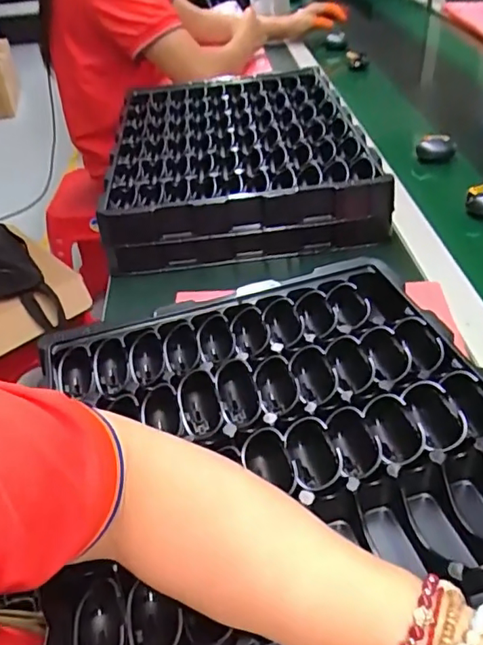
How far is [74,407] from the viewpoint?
28.0cm

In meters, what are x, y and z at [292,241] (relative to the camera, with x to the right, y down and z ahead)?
(0.058, -0.092, 0.622)

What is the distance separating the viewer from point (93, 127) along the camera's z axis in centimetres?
107.5

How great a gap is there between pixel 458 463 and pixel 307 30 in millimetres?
1065

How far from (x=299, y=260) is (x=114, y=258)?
212mm

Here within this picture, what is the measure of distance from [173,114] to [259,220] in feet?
1.06

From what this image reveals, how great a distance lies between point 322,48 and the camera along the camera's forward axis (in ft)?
4.16

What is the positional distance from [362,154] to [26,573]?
1.934 ft

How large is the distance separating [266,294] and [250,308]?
1.00 inches

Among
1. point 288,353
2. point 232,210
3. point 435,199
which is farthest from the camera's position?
point 435,199

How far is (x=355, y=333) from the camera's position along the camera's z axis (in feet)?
1.52

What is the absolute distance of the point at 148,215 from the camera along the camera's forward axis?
22.88 inches

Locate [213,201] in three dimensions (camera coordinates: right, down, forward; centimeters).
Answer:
(-3.1, -13.2, 60.3)

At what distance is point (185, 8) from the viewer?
0.87 meters

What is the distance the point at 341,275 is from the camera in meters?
0.52

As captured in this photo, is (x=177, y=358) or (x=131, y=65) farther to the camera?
(x=131, y=65)

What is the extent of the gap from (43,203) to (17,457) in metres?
1.16

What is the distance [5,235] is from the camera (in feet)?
3.46

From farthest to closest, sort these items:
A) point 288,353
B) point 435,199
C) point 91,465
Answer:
point 435,199, point 288,353, point 91,465

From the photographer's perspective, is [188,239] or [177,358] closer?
[177,358]

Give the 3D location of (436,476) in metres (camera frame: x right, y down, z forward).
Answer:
(0.133, 0.105, 0.365)

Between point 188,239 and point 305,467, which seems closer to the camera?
point 305,467

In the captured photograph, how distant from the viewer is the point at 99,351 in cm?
47.8
